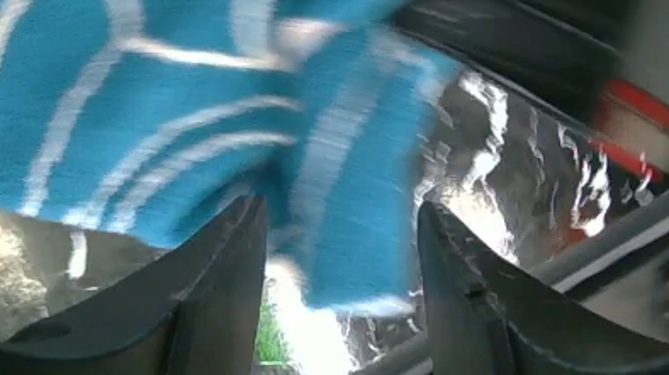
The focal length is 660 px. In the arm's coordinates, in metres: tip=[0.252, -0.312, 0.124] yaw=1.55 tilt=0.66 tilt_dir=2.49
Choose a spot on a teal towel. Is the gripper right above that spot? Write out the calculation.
Teal towel: at (145, 9)
Spot straight below the gripper: (224, 97)
Error right in the image: about -0.023 m
Error up in the image: about 0.032 m
Image right, in the arm's axes = (cos(yaw), sin(yaw)) = (cos(1.55), sin(1.55)) = (0.021, 1.000)
Image up, in the arm's axes = (-sin(yaw), cos(yaw)) = (-1.000, 0.021)
Move = error right * image right + error up * image up = -0.023 * (0.021, 1.000) + 0.032 * (-1.000, 0.021) = (-0.032, -0.022) m
New position = tip + move = (0.252, -0.312) + (-0.032, -0.022) = (0.220, -0.334) m
Length of the move = sqrt((-0.032)^2 + (-0.022)^2) = 0.039 m
Lined up (within 0.02 m)? 0.039 >= 0.02, so no
